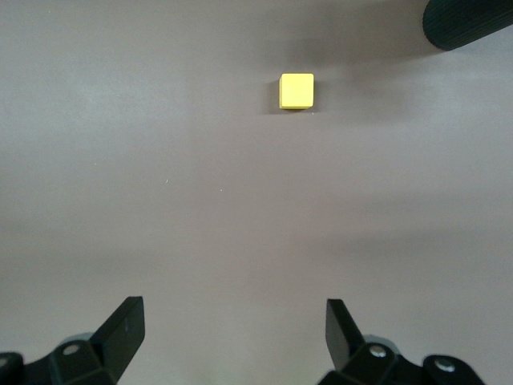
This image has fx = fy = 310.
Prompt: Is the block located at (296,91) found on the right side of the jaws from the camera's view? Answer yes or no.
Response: yes

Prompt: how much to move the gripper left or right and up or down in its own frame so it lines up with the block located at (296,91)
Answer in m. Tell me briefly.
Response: You'd move 0.073 meters right and 0.181 meters up.

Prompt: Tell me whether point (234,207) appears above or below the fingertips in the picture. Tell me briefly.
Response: In the picture, point (234,207) is above the fingertips.

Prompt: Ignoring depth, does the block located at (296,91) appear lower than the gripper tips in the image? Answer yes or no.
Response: No.

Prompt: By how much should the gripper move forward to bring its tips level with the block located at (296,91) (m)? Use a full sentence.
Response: Along the tool axis, the block located at (296,91) sits beyond the tool tip by 0.337 meters.

